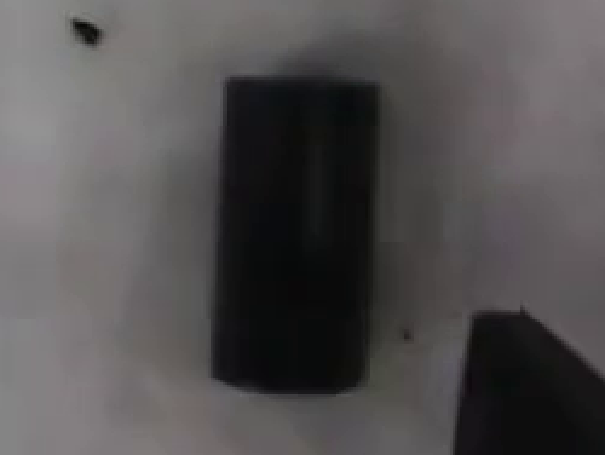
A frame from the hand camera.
> How long is the black sleeve, measured along its longest visible side?
3.5 cm
> In the real world, how wide is the black sleeve?
1.8 cm
